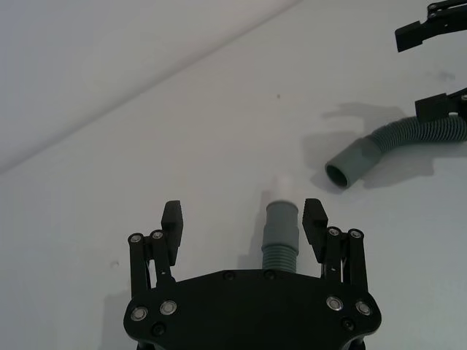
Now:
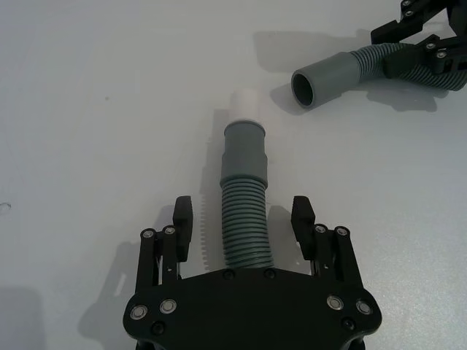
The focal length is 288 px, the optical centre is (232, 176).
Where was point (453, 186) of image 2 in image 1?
out of view
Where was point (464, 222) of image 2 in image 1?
out of view
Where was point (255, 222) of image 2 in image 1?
hidden
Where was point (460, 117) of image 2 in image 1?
out of view
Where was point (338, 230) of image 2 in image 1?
on the gripper
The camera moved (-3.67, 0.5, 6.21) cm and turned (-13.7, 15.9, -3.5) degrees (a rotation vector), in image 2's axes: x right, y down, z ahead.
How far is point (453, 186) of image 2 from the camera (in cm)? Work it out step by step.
In image 1: out of view, so can't triangulate
Depth ≈ 18.8 cm
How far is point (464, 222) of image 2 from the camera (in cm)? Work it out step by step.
In image 1: out of view, so can't triangulate
Depth ≈ 17.5 cm
